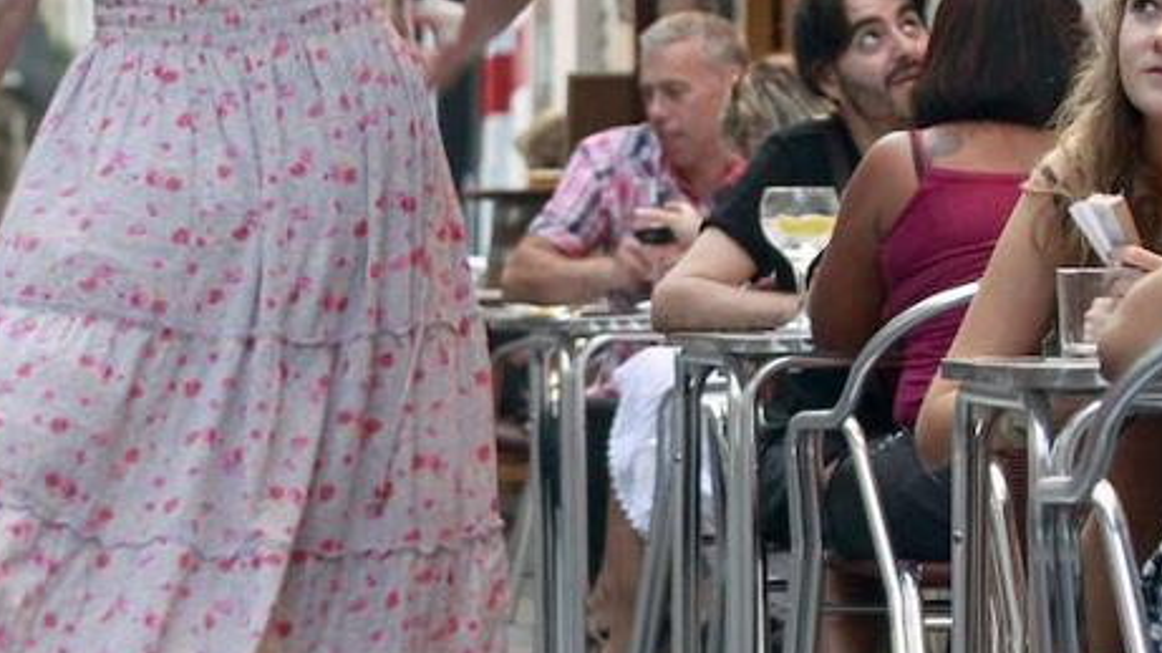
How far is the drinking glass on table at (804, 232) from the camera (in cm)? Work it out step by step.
Edges: (799, 187), (799, 289)
Real size: about 17.9 cm
Size in the image = 289 - 187 = 102 px
Focal length: about 4920 px
Depth = focal length * real size / size in the image = 4920 * 17.9 / 102 = 863.4 cm
